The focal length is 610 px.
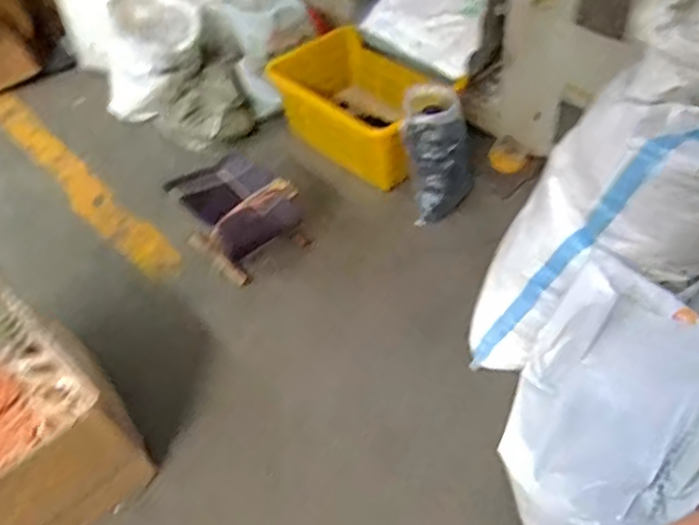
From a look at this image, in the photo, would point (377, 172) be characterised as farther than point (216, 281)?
Yes

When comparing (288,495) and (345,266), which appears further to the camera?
(345,266)

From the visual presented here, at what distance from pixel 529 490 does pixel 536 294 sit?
44.6cm

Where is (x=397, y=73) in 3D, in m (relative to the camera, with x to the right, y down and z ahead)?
(0.162, -0.627, 2.058)

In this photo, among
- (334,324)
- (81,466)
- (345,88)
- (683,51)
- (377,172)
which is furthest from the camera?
(345,88)

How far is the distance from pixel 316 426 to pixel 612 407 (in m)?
0.665

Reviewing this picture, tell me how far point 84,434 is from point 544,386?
36.62 inches

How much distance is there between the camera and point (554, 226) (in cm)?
133.8

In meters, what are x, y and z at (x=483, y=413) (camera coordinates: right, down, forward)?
(0.328, 0.369, 1.464)

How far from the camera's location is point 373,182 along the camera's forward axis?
78.14 inches

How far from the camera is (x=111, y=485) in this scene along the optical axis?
1323mm

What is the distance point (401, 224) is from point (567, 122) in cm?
55.5

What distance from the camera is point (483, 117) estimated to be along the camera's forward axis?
6.753ft

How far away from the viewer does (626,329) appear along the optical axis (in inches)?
47.15

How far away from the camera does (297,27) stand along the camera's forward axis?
2.069 m

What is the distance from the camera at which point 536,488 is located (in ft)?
3.742

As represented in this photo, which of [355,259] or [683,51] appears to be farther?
[355,259]

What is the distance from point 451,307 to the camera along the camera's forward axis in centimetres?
166.1

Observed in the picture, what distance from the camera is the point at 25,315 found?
136.4cm

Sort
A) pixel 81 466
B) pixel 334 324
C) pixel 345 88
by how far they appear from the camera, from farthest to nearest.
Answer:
1. pixel 345 88
2. pixel 334 324
3. pixel 81 466

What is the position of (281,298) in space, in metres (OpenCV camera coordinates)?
(-0.189, 0.102, 1.719)

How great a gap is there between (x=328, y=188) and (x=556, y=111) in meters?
0.734

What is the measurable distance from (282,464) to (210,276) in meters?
0.628
